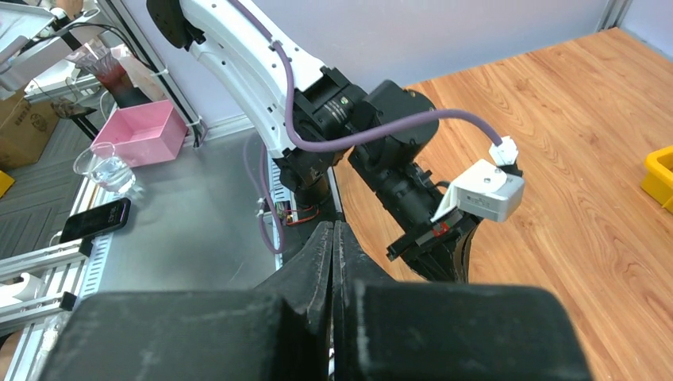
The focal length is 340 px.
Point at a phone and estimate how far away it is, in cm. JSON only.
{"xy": [104, 218], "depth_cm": 70.4}
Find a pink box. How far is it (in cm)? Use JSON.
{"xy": [146, 127], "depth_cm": 88.2}
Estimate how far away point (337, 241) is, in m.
0.115
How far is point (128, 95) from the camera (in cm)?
89.5
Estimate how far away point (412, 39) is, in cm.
76.5
